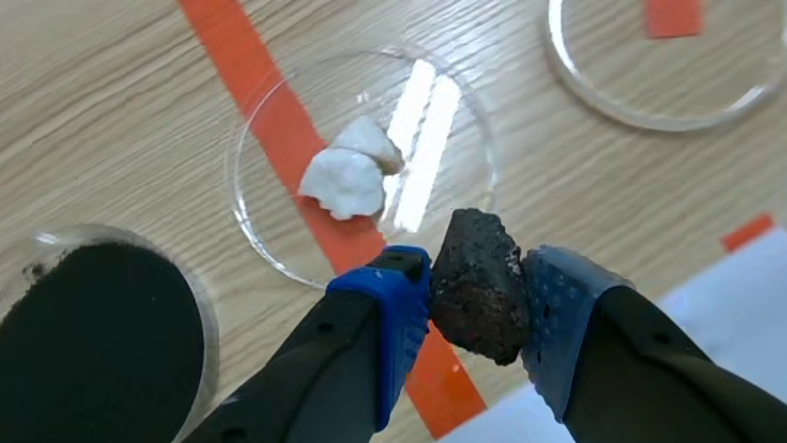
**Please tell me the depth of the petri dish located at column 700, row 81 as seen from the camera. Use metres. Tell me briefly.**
0.211 m, roughly.

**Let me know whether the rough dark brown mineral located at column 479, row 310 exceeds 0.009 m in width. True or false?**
True

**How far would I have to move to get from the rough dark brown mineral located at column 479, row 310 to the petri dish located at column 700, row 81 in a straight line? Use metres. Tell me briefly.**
It's about 0.142 m.

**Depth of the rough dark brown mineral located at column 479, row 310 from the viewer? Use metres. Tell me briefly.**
It's about 0.136 m away.

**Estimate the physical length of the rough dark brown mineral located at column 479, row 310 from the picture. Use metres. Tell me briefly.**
Approximately 0.038 m.

